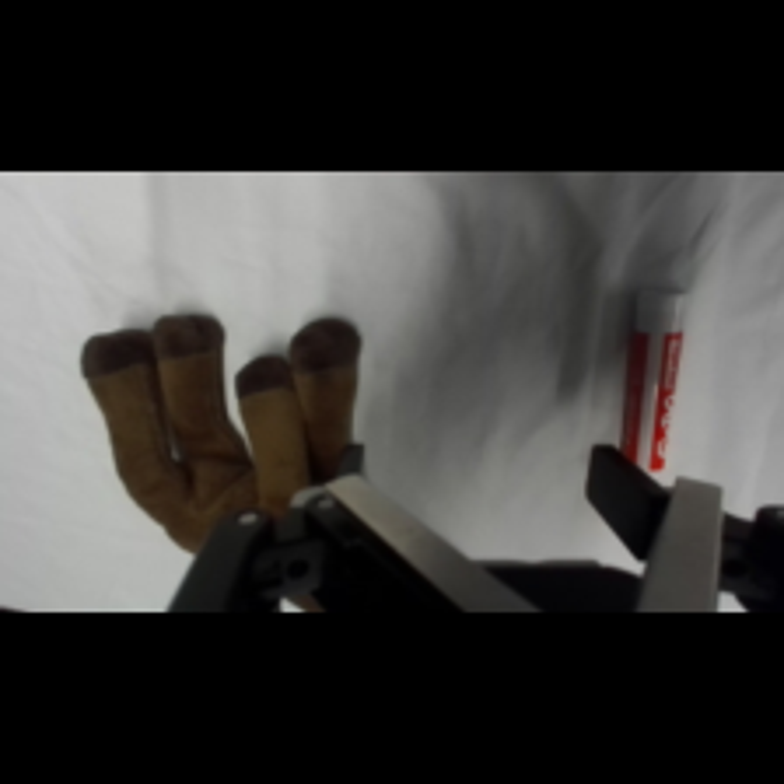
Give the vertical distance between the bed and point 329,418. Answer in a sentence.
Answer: Its height is 1.8 cm.
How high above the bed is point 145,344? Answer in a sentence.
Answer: It's 2.1 cm up.
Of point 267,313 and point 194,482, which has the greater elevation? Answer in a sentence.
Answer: Point 194,482 is higher.
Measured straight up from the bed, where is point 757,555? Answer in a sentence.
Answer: It's 11.6 cm up.
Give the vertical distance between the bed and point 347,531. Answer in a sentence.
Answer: It's 12.7 cm up.
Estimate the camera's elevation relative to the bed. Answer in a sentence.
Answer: The camera is at 20.8 cm.
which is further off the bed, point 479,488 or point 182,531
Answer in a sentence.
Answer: It's point 182,531.
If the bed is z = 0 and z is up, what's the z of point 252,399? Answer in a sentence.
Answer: Its height is 2.9 cm.
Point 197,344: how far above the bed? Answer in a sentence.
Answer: Its height is 1.5 cm.
